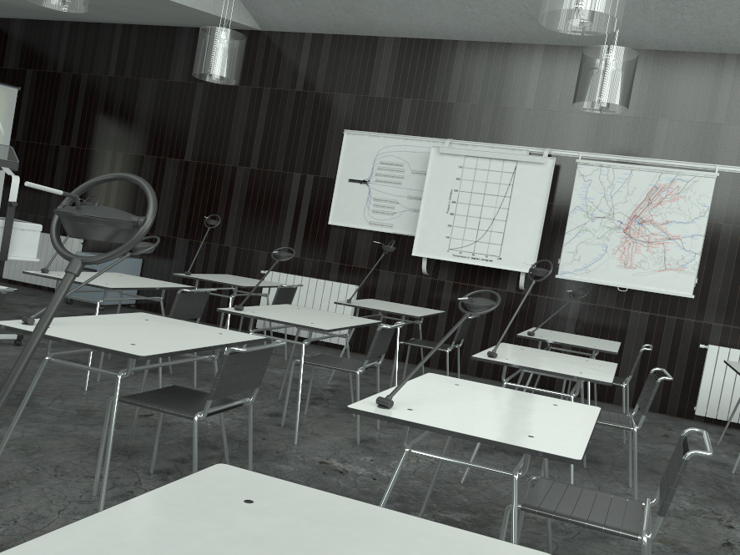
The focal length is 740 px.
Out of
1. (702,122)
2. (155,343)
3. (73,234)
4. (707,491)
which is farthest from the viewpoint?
(702,122)

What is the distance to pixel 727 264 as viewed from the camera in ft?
21.0

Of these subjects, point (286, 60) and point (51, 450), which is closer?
point (51, 450)

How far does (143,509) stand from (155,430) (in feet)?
9.32

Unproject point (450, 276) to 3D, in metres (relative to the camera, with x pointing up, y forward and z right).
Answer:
(0.01, 7.26, 0.80)

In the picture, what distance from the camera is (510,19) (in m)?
6.80

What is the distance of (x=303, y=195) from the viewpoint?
25.7ft

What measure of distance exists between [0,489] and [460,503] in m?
1.96

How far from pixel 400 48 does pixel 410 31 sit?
221 mm

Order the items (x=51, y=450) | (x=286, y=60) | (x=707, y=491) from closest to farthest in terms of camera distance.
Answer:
(x=51, y=450)
(x=707, y=491)
(x=286, y=60)

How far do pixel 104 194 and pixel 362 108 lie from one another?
3.31m

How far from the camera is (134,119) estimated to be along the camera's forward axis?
8.62 m

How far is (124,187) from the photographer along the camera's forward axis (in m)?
8.63

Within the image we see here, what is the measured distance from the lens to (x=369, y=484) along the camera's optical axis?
11.8 feet

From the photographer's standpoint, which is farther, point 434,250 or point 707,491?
point 434,250

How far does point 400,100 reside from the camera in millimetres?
7503

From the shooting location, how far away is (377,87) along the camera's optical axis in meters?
7.60

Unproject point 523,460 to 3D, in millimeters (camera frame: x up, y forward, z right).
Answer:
(-568, 2297, 477)

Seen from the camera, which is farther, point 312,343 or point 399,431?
point 312,343

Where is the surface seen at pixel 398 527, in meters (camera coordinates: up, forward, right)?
(-0.45, 1.35, 0.05)

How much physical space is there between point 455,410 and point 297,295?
17.9 feet

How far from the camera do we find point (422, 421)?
218 centimetres

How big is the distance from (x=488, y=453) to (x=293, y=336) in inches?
148
